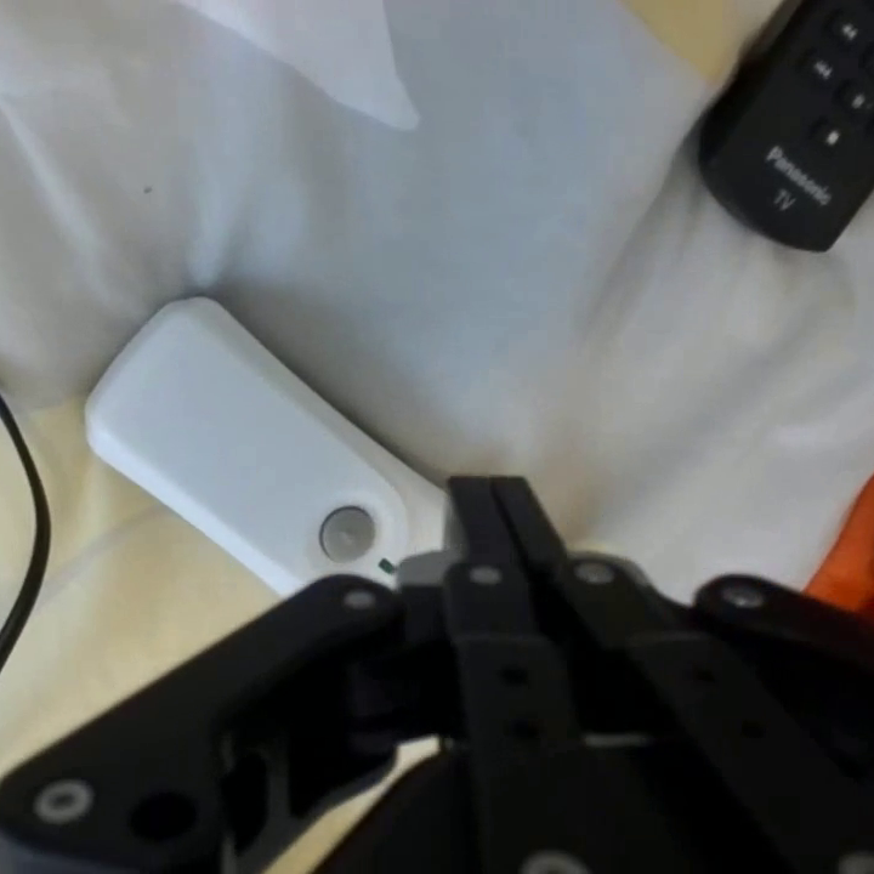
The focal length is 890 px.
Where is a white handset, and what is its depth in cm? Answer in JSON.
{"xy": [228, 414], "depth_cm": 21.6}
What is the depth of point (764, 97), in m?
0.22
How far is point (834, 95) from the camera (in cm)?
22.5
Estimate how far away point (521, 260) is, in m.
0.23
